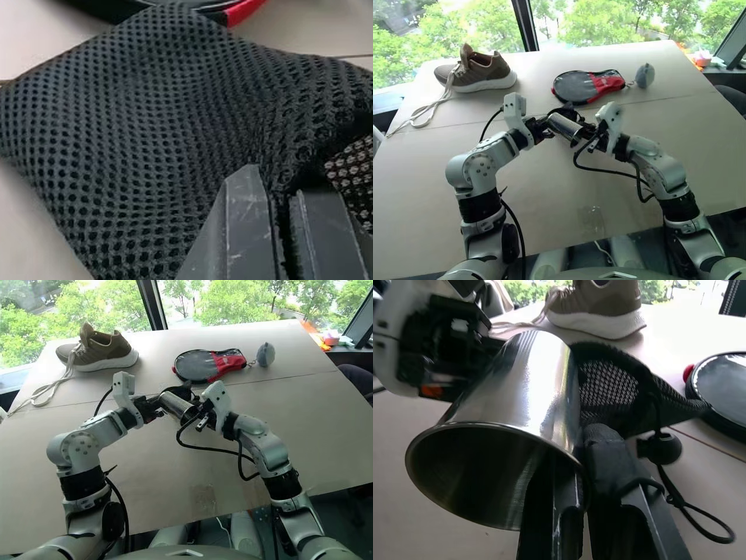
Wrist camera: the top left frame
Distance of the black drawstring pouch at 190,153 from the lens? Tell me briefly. The estimated depth of the black drawstring pouch at 190,153 from the camera is 14 centimeters.
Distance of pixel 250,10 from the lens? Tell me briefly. The estimated depth of pixel 250,10 from the camera is 26 centimeters.
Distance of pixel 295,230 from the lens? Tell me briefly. The estimated depth of pixel 295,230 from the camera is 7 centimeters.
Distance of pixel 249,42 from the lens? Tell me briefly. The estimated depth of pixel 249,42 from the camera is 17 centimeters.
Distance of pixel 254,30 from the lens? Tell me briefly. The estimated depth of pixel 254,30 from the camera is 28 centimeters.
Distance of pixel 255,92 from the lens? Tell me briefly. The estimated depth of pixel 255,92 from the camera is 14 centimeters.
